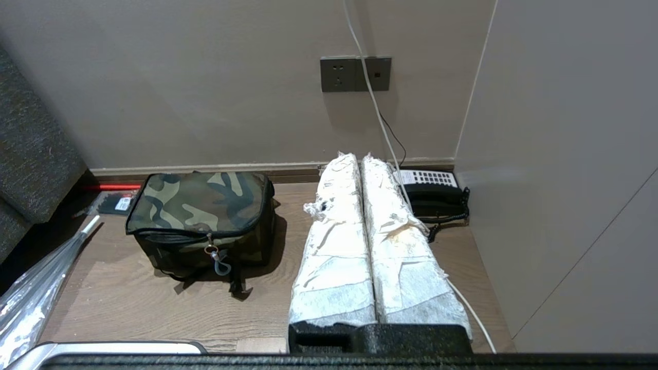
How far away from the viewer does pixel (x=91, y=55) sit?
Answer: 79.5 cm
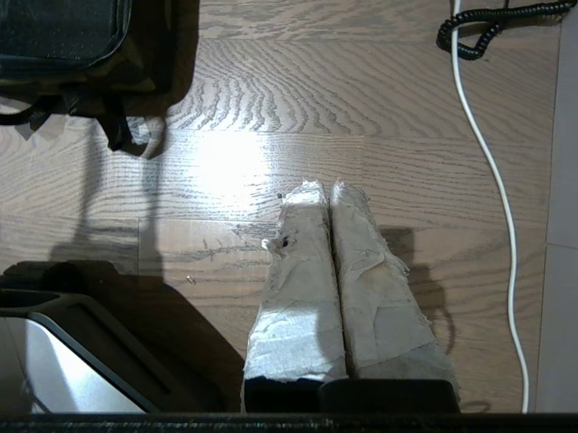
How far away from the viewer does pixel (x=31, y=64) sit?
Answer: 40.9 cm
